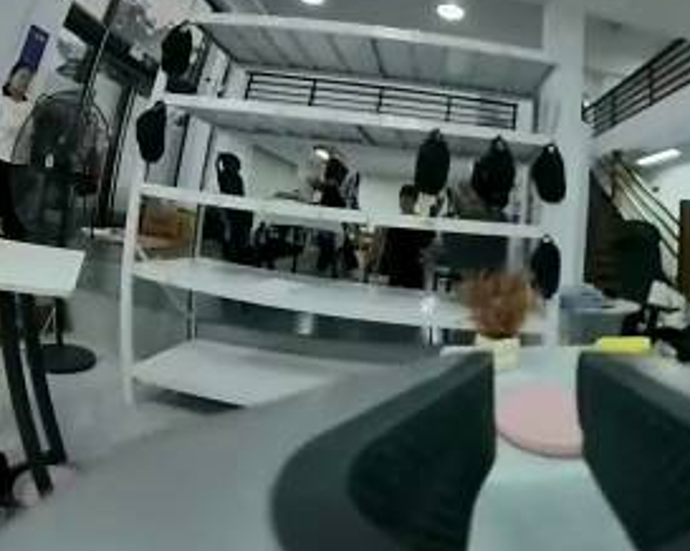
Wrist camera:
nearest pick (the point at column 256, row 54, the plate at column 539, row 418): The plate at column 539, row 418.
the point at column 516, row 405 distance from viewpoint: 0.68 meters.
the point at column 537, row 403 depth: 0.69 meters.
